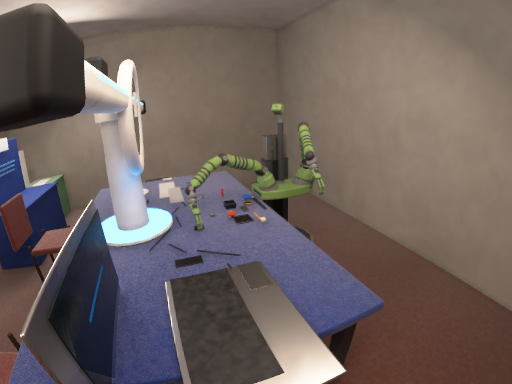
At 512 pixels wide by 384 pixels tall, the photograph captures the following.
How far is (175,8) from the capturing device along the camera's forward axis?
3.10 m

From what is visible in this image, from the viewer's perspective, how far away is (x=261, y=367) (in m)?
0.73

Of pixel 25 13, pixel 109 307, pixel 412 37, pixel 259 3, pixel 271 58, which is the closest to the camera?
pixel 25 13

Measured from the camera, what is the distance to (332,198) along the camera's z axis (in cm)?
401.5

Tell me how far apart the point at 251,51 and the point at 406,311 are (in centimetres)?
487.5

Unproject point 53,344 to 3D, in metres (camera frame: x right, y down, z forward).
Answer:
(-0.432, 0.325, 0.367)

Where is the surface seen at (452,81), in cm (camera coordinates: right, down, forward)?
(183.2, -103.0, 178.7)

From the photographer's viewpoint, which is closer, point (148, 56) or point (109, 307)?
point (109, 307)

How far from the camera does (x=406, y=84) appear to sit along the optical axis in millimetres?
2316

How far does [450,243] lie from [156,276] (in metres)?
2.63

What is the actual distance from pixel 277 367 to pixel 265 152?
1950 mm

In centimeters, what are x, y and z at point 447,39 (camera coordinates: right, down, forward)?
(180.4, -143.6, 168.2)

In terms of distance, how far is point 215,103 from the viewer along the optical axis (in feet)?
15.28

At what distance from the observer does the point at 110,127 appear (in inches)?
57.77

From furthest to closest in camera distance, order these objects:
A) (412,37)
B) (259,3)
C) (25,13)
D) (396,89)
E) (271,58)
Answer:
1. (271,58)
2. (259,3)
3. (396,89)
4. (412,37)
5. (25,13)

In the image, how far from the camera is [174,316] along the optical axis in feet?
3.17

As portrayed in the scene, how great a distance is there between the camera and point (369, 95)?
9.444 ft

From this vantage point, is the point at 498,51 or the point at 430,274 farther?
the point at 430,274

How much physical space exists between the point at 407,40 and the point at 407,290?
2536 mm

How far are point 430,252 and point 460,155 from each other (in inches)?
43.29

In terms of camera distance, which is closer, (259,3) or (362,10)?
(362,10)

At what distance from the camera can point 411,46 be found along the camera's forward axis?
210.1 cm

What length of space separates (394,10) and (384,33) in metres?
0.32
